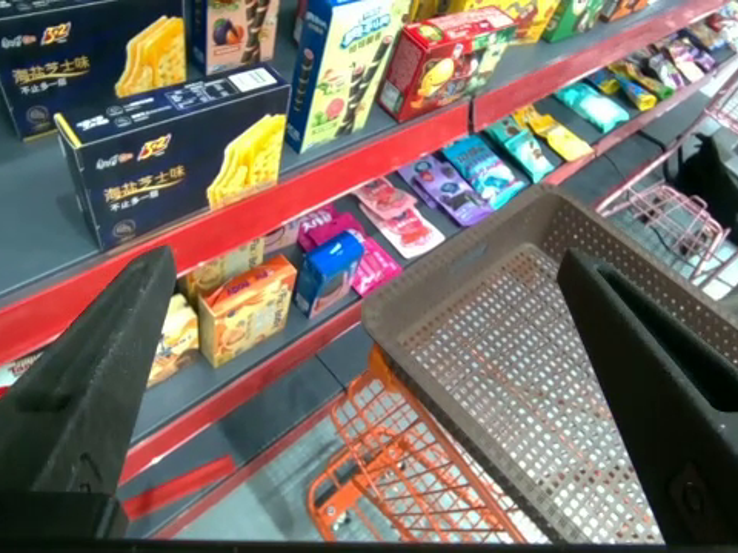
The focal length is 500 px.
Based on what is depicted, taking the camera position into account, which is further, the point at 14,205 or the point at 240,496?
the point at 240,496

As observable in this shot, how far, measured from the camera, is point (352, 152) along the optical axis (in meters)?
0.525

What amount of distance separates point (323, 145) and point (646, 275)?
0.421 meters

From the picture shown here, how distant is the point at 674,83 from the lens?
1711 mm

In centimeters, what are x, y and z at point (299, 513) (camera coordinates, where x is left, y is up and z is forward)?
(17.2, -56.7, 118.5)

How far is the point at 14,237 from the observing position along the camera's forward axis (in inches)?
14.53

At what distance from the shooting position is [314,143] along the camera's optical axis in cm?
50.5

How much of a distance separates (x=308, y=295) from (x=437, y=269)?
35.1cm

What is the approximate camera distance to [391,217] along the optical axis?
1.060 metres

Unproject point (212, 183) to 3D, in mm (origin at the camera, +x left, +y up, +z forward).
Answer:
(129, 76, 402)

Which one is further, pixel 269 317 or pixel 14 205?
pixel 269 317

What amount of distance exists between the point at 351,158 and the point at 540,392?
33.6 cm

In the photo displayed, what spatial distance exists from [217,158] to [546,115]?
123.7cm

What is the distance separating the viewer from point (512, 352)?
0.603 m

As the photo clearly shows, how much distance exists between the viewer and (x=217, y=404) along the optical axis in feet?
2.605

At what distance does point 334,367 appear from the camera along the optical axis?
1.321m

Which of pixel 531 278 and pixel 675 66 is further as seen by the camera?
pixel 675 66

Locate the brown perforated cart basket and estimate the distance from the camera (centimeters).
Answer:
(506,383), 57.8 centimeters
